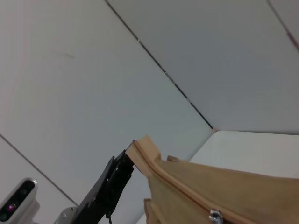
If I'm looking through this camera, how far away is the spot at pixel (211, 18)? Tell me briefly. -> The camera is 0.509m from the spot at pixel (211, 18).
Checking: how far is the spot at pixel (6, 172) from the spot at pixel (211, 18)? Tell me briefly. -> About 0.541m apart.
In this picture, how far from the camera is the spot at pixel (144, 58)? Tell me briefly. -> Its depth is about 0.755m.
